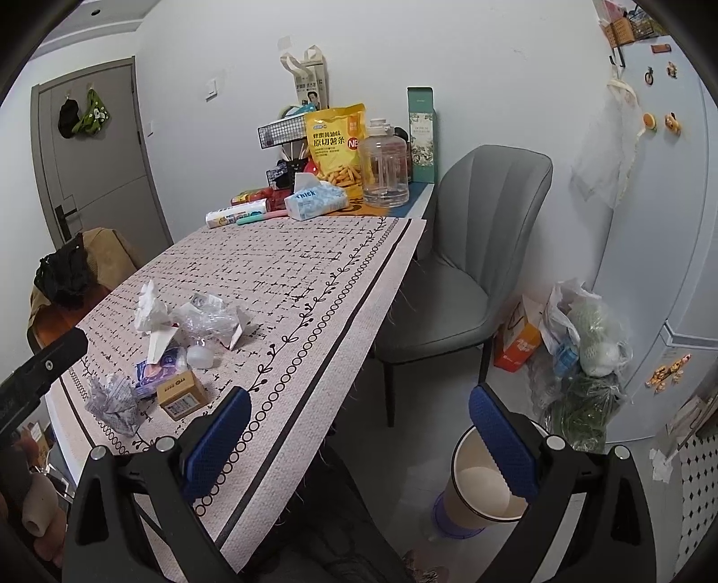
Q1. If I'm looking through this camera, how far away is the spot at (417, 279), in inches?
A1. 36.2 in

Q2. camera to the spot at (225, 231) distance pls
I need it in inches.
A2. 26.6 in

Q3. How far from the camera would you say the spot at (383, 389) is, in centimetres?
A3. 109.6 cm

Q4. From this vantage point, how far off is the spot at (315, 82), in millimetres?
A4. 748 mm

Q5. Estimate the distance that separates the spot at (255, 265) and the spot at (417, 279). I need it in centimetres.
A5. 59.2 cm

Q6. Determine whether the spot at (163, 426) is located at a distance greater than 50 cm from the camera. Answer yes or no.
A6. No

